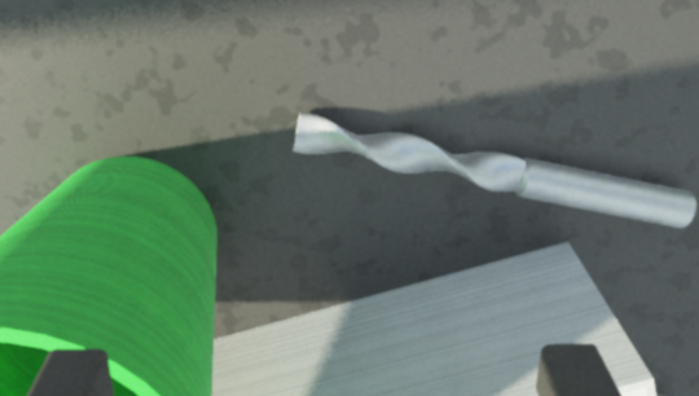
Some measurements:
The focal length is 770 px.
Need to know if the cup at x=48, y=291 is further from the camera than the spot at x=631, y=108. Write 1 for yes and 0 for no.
0
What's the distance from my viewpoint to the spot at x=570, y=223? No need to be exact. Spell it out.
Twenty-six centimetres.
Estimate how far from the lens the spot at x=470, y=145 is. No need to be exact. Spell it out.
Twenty-four centimetres.
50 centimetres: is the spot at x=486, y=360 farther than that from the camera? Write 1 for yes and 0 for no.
0
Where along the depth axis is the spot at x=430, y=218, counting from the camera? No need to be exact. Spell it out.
Twenty-five centimetres.
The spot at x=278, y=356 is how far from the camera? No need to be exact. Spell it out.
Twenty-five centimetres.
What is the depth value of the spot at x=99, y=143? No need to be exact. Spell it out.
Twenty-four centimetres.
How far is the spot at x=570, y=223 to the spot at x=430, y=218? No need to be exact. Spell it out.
Five centimetres.
